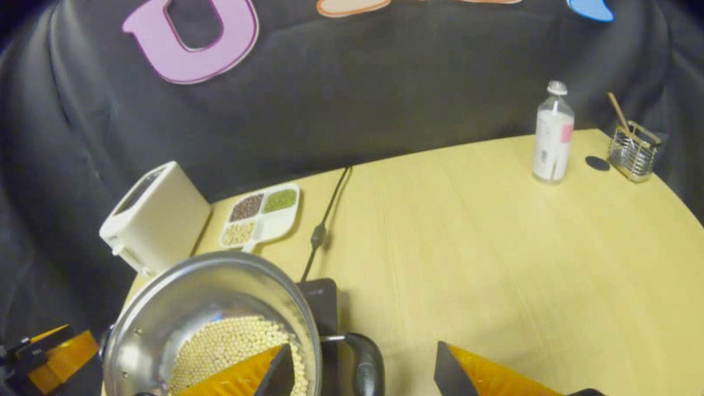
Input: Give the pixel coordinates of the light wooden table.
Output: column 547, row 261
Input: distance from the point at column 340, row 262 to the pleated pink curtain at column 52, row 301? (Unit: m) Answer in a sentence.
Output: I'd need a view that shows the pleated pink curtain, and this one doesn't.
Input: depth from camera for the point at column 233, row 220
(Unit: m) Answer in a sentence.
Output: The point at column 233, row 220 is at a depth of 0.51 meters.
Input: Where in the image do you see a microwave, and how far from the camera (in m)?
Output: There isn't a microwave in this view.
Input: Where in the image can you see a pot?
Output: column 187, row 305
